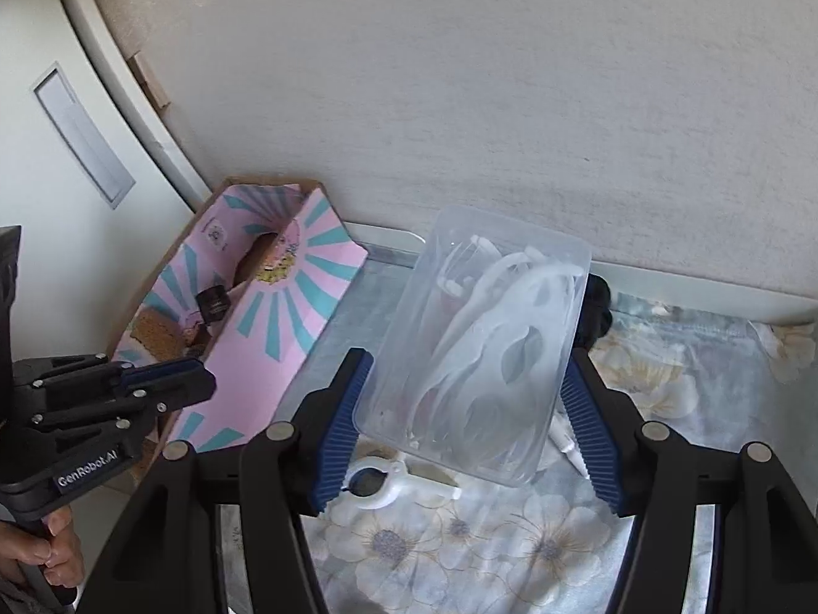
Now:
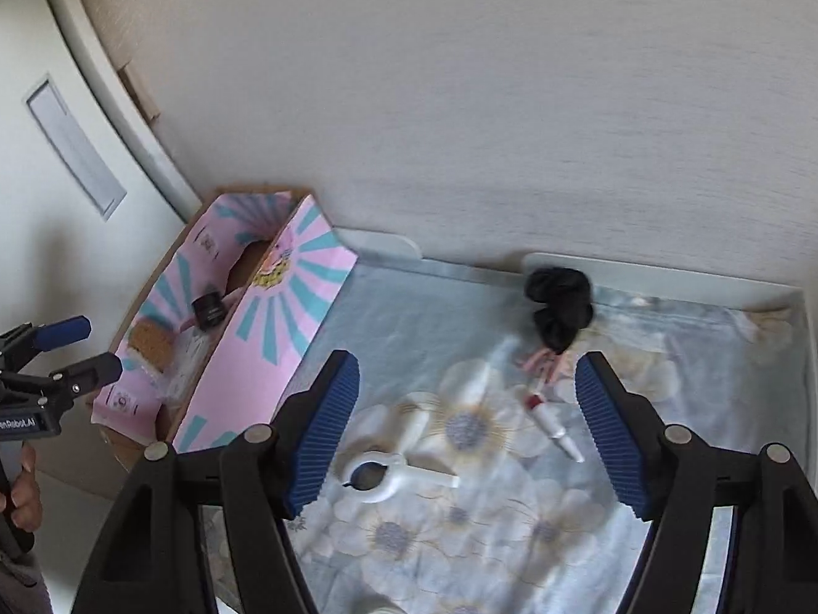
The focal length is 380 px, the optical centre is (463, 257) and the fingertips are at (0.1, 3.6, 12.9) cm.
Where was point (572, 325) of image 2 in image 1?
[588, 333]
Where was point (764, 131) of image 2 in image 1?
[795, 133]
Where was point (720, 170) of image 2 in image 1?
[749, 174]
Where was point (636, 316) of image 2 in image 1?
[656, 326]
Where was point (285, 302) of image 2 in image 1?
[290, 298]
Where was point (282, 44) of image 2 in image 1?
[288, 34]
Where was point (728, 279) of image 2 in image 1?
[754, 290]
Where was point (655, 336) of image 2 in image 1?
[674, 347]
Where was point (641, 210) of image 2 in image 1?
[665, 215]
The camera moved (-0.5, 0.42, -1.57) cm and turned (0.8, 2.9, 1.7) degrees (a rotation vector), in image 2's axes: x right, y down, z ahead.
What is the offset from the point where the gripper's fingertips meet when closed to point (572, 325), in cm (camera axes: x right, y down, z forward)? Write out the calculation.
Same point in image 1: (588, 333)
Lens distortion: too large to triangulate
Estimated depth ≈ 25.6 cm
Right of the camera ≈ 7.7 cm
Down from the camera ≈ 4.8 cm
Offset = (right, down, depth) - fingertips = (7.7, 4.8, 25.6) - (0.1, 3.6, 12.9) = (7.6, 1.2, 12.7) cm
If I closed now, would that point be between the fingertips? no
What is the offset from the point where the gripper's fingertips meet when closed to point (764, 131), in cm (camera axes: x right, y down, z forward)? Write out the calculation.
Same point in image 1: (795, 133)
Lens distortion: too large to triangulate
Estimated depth ≈ 15.6 cm
Right of the camera ≈ 17.2 cm
Down from the camera ≈ -7.2 cm
Offset = (right, down, depth) - fingertips = (17.2, -7.2, 15.6) - (0.1, 3.6, 12.9) = (17.1, -10.8, 2.7) cm
If I closed now, would that point be between the fingertips? no
